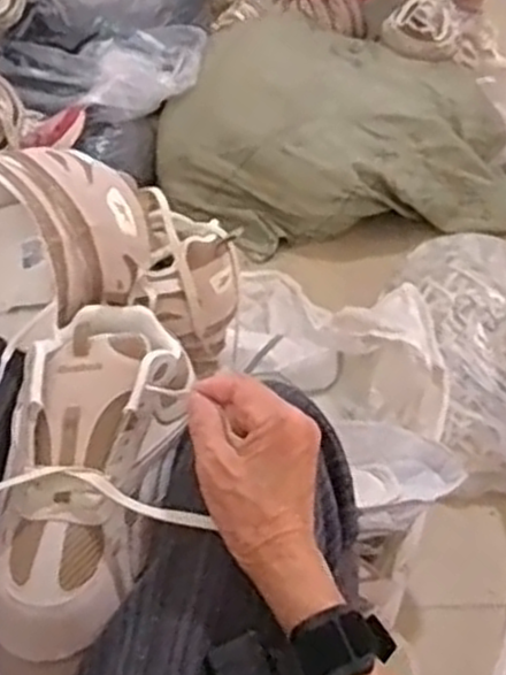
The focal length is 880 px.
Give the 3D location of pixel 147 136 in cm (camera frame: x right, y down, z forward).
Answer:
(-19.1, -36.6, 158.0)

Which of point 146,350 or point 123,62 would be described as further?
point 123,62

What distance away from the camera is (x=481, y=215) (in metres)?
1.562

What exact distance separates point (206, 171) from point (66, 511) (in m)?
1.060

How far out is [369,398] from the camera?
3.815 feet

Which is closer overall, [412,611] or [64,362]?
[64,362]

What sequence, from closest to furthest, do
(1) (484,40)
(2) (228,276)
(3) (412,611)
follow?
(2) (228,276)
(3) (412,611)
(1) (484,40)

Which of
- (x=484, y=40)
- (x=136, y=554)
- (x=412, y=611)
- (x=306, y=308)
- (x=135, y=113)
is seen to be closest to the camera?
(x=136, y=554)

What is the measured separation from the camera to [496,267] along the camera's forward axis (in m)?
1.344

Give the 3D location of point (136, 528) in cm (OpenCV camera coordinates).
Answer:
(-7.6, 12.4, 56.5)

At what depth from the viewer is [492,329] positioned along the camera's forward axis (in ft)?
4.094

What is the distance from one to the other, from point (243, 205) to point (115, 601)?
3.461ft

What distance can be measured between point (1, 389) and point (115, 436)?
10.6 cm

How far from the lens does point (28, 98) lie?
5.080 feet

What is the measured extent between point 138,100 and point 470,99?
0.613 m

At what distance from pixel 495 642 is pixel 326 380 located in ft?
1.281

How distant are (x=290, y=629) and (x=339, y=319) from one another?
2.787 feet

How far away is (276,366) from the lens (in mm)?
1203

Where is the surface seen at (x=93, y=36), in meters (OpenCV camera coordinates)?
(-0.303, -0.574, 1.644)

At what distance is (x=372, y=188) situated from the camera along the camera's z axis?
4.747 feet

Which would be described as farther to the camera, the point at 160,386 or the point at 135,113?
the point at 135,113

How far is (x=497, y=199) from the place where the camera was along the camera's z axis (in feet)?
5.195

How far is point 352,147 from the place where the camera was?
58.00 inches
